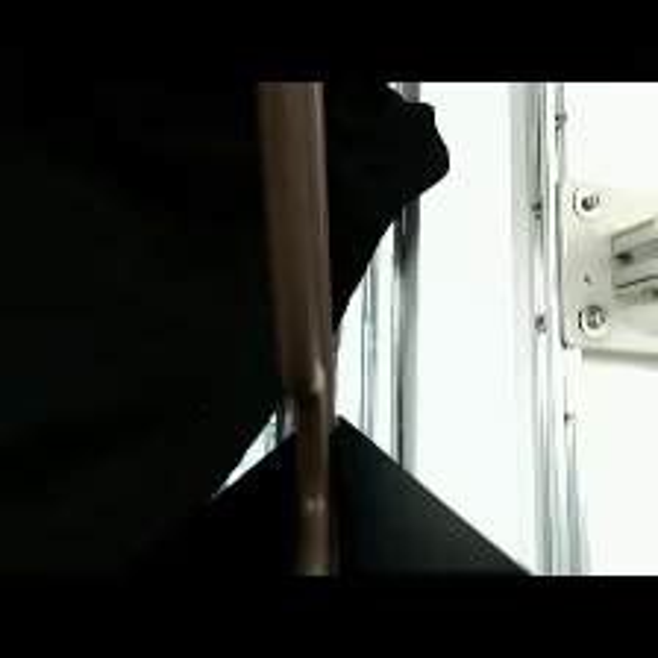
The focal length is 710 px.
real distance the spot at (x=436, y=333) to the spot at (x=351, y=321) = 4.8 centimetres
camera-to-spot at (x=359, y=365) distance = 36.2 centimetres
estimated 3D distance, the spot at (x=621, y=306) to the spot at (x=562, y=183) = 7.8 centimetres
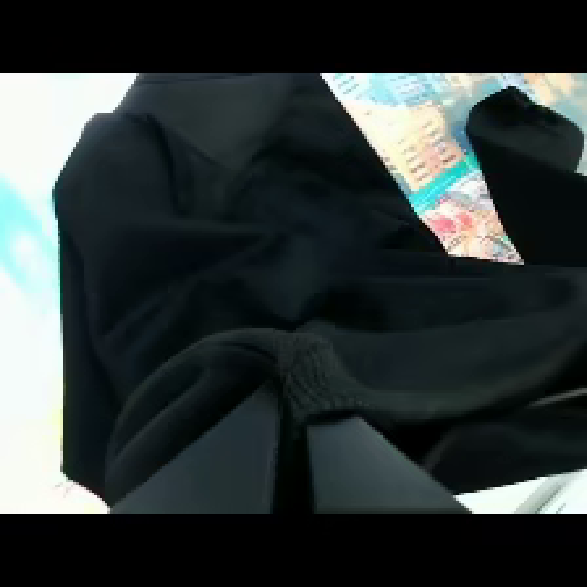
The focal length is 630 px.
real distance the spot at (x=433, y=210) to the spot at (x=433, y=106) = 10.5 centimetres
camera-to-spot at (x=428, y=153) distance = 61.2 centimetres
estimated 3D distance, the spot at (x=389, y=98) to the spot at (x=428, y=153) = 6.5 centimetres
